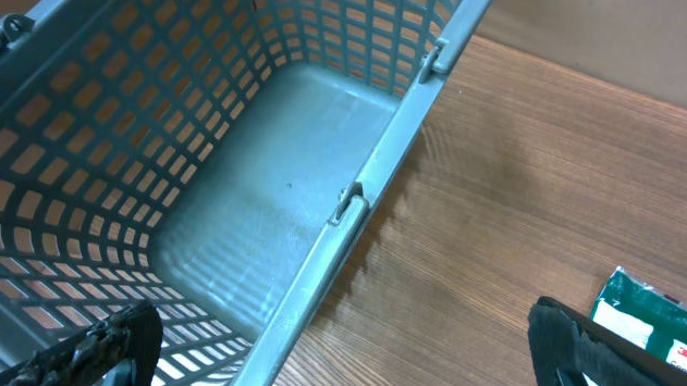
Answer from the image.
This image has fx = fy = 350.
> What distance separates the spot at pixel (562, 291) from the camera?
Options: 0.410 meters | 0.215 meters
0.410 meters
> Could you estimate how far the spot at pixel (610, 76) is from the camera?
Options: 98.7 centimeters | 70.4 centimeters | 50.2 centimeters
50.2 centimeters
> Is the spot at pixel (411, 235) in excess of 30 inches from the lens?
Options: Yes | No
No
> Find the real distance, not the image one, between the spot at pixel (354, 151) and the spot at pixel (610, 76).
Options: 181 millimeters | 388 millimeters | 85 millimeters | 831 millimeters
388 millimeters
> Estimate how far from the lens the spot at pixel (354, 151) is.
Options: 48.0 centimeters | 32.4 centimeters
48.0 centimeters
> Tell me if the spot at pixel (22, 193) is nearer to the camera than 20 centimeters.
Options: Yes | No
No
